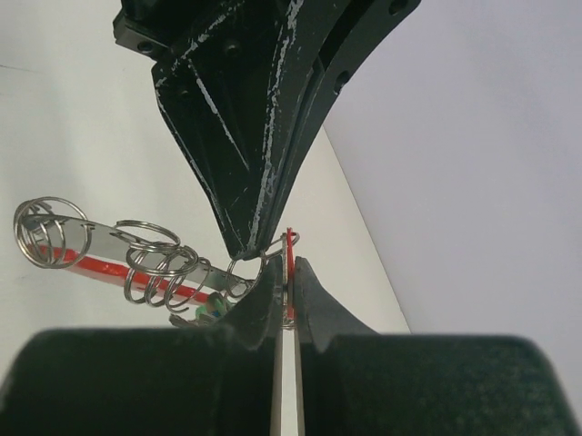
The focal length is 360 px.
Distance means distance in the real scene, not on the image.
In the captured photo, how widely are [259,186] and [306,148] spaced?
0.027 meters

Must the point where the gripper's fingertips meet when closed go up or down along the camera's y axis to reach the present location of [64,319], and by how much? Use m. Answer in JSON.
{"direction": "down", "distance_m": 0.081}

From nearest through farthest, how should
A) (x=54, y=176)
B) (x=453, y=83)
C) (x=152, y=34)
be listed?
(x=152, y=34) → (x=54, y=176) → (x=453, y=83)

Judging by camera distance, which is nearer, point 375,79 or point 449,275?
point 449,275

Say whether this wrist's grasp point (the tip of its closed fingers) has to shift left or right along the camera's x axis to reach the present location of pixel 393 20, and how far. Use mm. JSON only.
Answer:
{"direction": "right", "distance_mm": 42}

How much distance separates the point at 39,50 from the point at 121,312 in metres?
0.358

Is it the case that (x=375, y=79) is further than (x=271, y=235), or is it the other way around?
(x=375, y=79)

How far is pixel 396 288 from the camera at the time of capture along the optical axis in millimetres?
791

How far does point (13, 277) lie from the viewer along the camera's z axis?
0.346 meters

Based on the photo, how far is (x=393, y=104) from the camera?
75.2cm

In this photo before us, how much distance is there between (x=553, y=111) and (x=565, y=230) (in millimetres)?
196

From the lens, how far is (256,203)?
5.58 inches

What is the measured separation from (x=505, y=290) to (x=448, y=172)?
243 mm

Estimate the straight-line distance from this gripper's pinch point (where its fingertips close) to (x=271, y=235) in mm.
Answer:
15

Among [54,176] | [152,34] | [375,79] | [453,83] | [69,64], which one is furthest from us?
[375,79]

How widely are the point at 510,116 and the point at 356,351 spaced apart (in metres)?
0.719

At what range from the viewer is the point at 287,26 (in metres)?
0.116

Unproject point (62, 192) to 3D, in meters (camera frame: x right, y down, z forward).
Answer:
(-0.266, -0.036, 0.407)

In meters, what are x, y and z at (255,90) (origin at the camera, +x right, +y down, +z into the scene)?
(-0.014, -0.051, 0.137)

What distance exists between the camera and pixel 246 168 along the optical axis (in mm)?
142

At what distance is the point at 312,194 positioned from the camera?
73.2 centimetres

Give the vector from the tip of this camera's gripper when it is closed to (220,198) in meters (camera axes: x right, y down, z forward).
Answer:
(-0.029, -0.028, 0.002)

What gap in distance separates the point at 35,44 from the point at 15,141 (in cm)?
15.4

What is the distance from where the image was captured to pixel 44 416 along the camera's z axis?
30 mm

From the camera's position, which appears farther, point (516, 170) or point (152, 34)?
point (516, 170)

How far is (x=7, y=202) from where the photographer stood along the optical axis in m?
0.367

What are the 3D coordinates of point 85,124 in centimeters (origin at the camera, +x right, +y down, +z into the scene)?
(-26.9, -12.8, 46.0)
